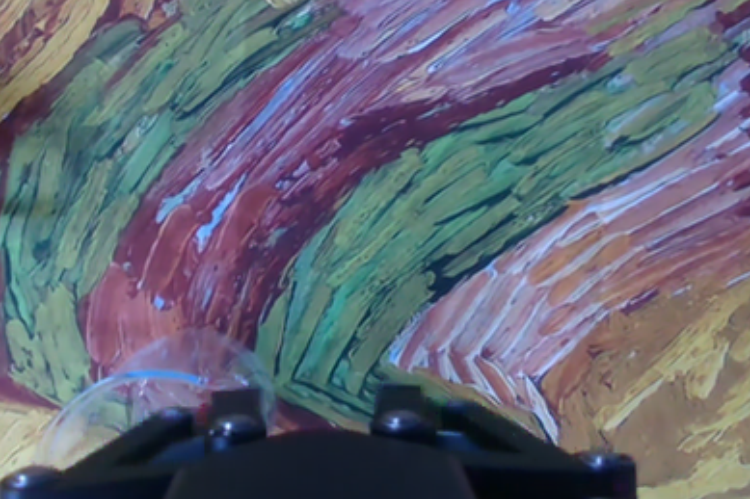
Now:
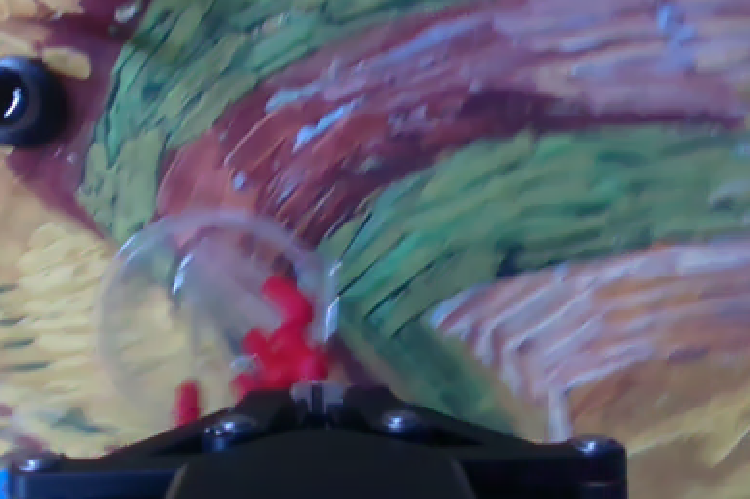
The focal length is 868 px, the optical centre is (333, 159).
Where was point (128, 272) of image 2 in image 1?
[86, 429]
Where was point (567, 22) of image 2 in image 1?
[406, 27]
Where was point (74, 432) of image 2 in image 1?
out of view
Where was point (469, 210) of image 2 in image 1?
[385, 241]
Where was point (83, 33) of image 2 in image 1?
out of view
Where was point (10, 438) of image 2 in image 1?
out of view
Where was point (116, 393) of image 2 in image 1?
out of view
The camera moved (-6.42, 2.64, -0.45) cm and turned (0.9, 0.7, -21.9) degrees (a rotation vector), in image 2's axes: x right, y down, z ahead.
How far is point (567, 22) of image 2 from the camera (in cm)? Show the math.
In image 1: (406, 27)
Lens distortion: small
Corrected for the turn = (406, 27) rotated by (-0.9, -0.7, 21.9) degrees = (437, 75)
Shift in x = 437 - 567 = -130 px
Pixels from centre = 437 - 333 = 104 px
Depth = (focal length * move right - pixels from centre * move ahead) / shift = (868 * (-6.42) - 104 * (-0.45)) / (-130) = (-5572.56 - (-46.8)) / (-130) = -5525.76 / (-130) = 42.5 cm
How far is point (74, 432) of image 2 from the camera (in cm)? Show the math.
In image 1: out of view, so can't triangulate
Depth ~ 42.0 cm
